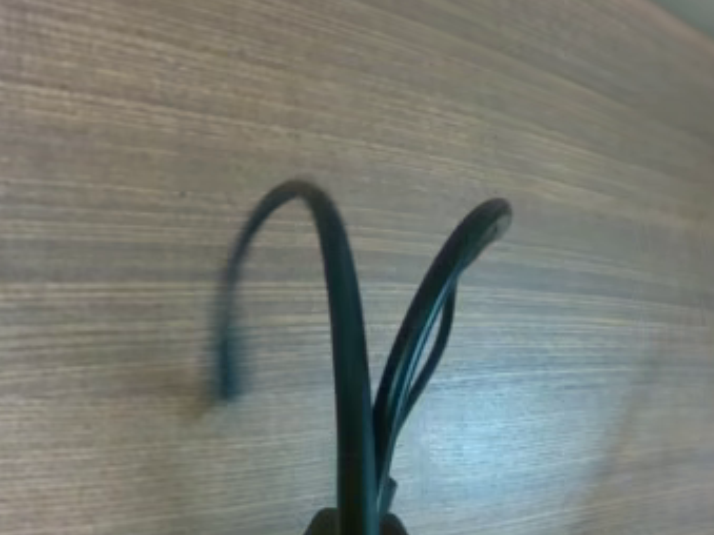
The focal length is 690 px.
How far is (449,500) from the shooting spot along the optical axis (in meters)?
0.300

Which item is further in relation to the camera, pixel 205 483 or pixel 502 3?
pixel 502 3

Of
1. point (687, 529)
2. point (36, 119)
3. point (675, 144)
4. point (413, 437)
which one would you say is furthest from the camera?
point (675, 144)

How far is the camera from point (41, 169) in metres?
0.231

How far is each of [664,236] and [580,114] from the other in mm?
104

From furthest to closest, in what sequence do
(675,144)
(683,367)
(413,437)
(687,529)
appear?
(675,144) > (683,367) > (687,529) > (413,437)

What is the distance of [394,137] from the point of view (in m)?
0.329

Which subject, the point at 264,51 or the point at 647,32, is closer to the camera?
the point at 264,51

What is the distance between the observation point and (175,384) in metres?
0.240

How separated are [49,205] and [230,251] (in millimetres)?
66

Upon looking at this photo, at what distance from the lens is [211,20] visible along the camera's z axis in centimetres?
28.4

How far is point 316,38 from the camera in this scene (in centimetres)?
31.4

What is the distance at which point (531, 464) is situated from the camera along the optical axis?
0.335 meters

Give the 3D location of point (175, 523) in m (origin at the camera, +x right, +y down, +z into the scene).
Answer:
(-0.062, 0.087, 0.228)

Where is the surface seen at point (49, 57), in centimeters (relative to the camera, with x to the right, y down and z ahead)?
(-10.7, -7.3, 24.1)

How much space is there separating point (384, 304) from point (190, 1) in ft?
0.486

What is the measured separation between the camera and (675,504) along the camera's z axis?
39.8cm

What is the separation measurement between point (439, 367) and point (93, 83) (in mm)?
185

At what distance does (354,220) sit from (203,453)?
120 millimetres

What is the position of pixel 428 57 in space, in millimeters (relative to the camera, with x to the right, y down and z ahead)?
(37, -107, 355)

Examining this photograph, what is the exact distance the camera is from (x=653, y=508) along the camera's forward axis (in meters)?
0.385

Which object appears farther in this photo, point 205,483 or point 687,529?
point 687,529

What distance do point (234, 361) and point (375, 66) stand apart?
162mm
